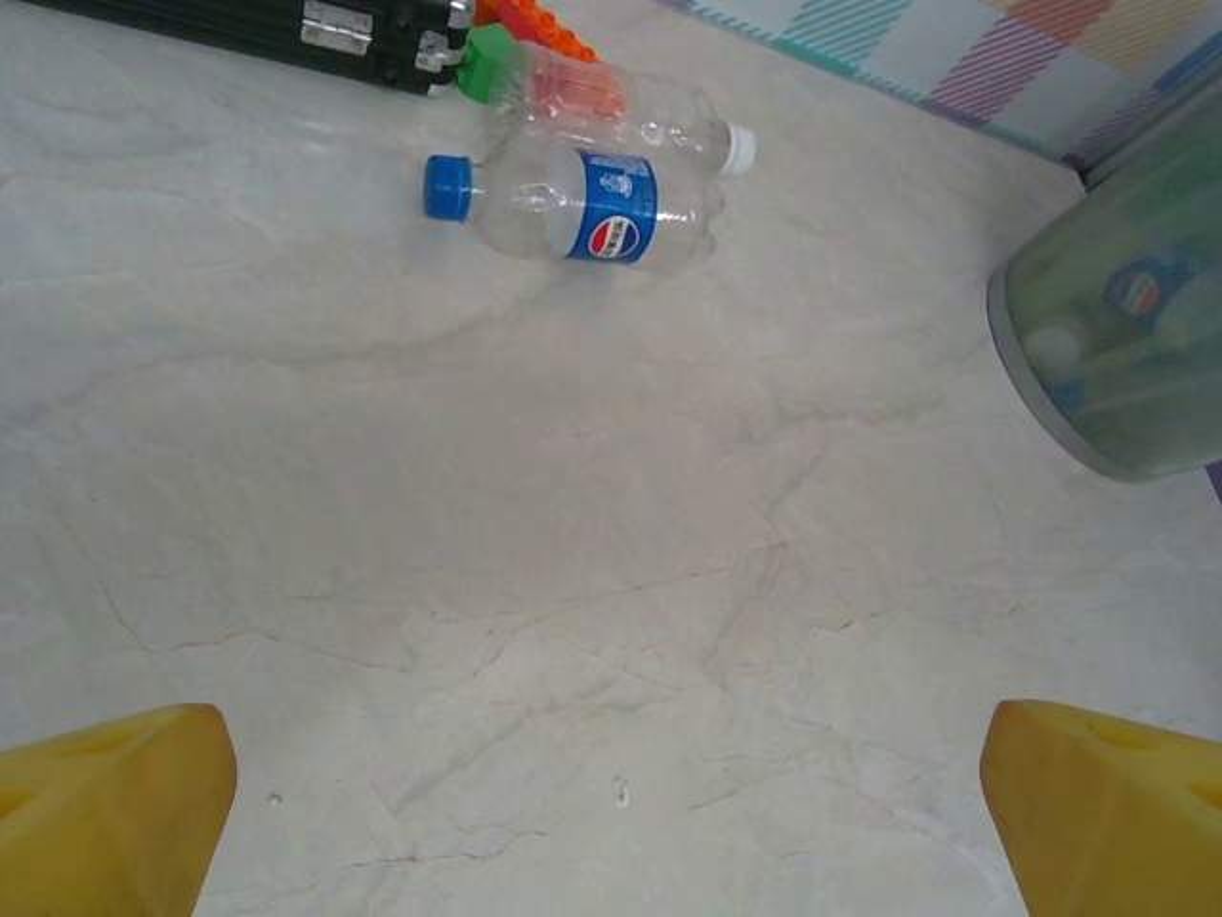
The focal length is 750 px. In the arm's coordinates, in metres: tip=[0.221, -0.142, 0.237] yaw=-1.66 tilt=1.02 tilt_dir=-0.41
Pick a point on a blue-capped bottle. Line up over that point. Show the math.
Blue-capped bottle: pixel (545, 199)
Spot straight below the gripper: (327, 819)
Error right in the picture ≈ 0.052 m
Error up in the picture ≈ 0.273 m
Picture right, in the arm's axes = (cos(yaw), sin(yaw)) = (cos(-1.66), sin(-1.66)) = (-0.089, -0.996)
Picture up, in the arm's axes = (-sin(yaw), cos(yaw)) = (0.996, -0.089)
Move = error right · picture right + error up · picture up = 0.052 · (-0.089, -0.996) + 0.273 · (0.996, -0.089) = (0.267, -0.076) m
Goal = tip + move = (0.221, -0.142) + (0.267, -0.076) = (0.488, -0.218) m
Distance to move = √(0.267² + (-0.076)²) = 0.278 m
Lined up before the move (within 0.02 m)? 0.278 ≥ 0.02, so no
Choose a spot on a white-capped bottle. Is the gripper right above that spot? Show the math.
White-capped bottle: pixel (600, 106)
Spot straight below the gripper: (327, 819)
Error right in the picture ≈ 0.080 m
Error up in the picture ≈ 0.353 m
Picture right, in the arm's axes = (cos(yaw), sin(yaw)) = (cos(-1.66), sin(-1.66)) = (-0.089, -0.996)
Picture up, in the arm's axes = (-sin(yaw), cos(yaw)) = (0.996, -0.089)
Move = error right · picture right + error up · picture up = 0.080 · (-0.089, -0.996) + 0.353 · (0.996, -0.089) = (0.344, -0.111) m
Goal = tip + move = (0.221, -0.142) + (0.344, -0.111) = (0.565, -0.253) m
Distance to move = √(0.344² + (-0.111)²) = 0.361 m
Lined up (within 0.02 m)? 0.361 ≥ 0.02, so no
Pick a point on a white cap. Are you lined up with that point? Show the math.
White cap: pixel (739, 157)
Spot straight below the gripper: (327, 819)
Error right in the picture ≈ 0.179 m
Error up in the picture ≈ 0.367 m
Picture right, in the arm's axes = (cos(yaw), sin(yaw)) = (cos(-1.66), sin(-1.66)) = (-0.089, -0.996)
Picture up, in the arm's axes = (-sin(yaw), cos(yaw)) = (0.996, -0.089)
Move = error right · picture right + error up · picture up = 0.179 · (-0.089, -0.996) + 0.367 · (0.996, -0.089) = (0.350, -0.211) m
Goal = tip + move = (0.221, -0.142) + (0.350, -0.211) = (0.571, -0.353) m
Distance to move = √(0.350² + (-0.211)²) = 0.409 m
Lined up (within 0.02 m)? 0.409 ≥ 0.02, so no
